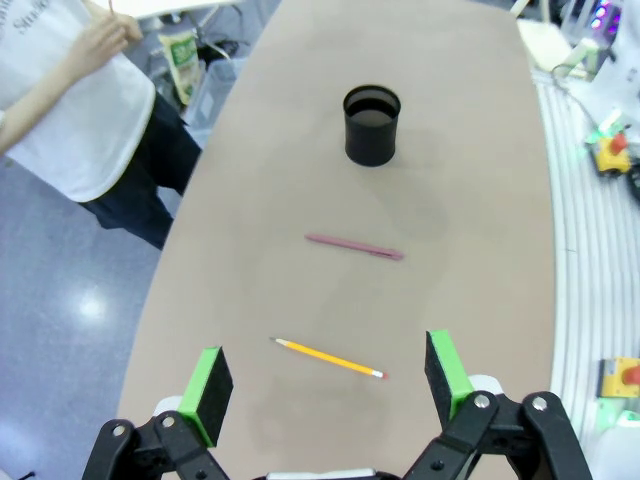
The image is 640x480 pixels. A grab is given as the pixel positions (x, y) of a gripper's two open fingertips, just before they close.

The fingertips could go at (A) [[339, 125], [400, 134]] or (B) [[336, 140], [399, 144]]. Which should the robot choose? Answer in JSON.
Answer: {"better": "A", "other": "slips"}

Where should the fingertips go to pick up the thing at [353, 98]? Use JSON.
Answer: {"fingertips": [[341, 121], [401, 123]]}

